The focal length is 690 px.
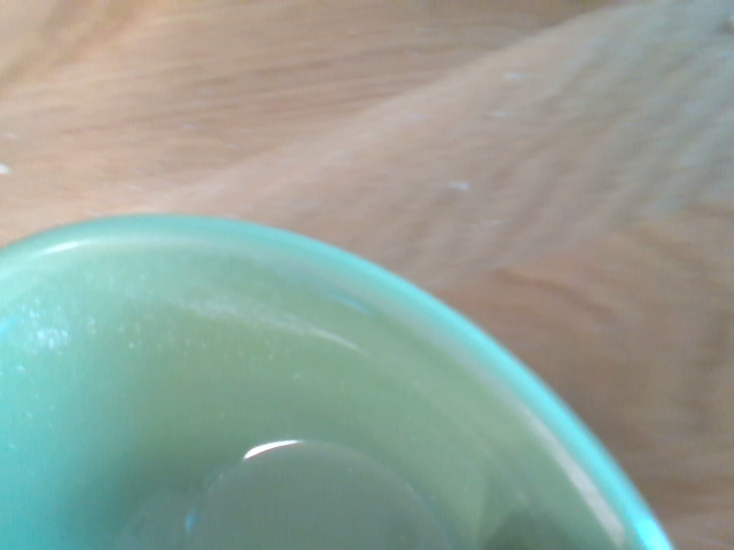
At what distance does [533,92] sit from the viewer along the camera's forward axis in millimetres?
158

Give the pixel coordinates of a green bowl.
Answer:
[287,378]

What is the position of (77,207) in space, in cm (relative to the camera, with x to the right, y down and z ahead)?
(-7.9, -1.9, 19.1)

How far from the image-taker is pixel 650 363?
0.148m

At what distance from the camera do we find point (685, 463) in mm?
145

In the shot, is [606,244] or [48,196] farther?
[48,196]

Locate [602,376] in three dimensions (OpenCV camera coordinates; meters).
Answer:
(0.051, 0.022, 0.150)

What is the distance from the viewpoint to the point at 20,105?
19.8 cm

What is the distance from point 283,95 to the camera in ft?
0.578

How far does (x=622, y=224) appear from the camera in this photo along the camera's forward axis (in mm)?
151

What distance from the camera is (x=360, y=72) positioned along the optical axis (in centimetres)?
17.1

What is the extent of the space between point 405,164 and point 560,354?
0.186 feet

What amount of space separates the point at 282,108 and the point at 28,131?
77 millimetres

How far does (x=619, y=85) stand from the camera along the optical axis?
0.503 feet

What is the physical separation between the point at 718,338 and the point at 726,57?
5.9cm

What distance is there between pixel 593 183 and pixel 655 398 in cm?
4.8

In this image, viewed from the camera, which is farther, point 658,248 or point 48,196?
point 48,196
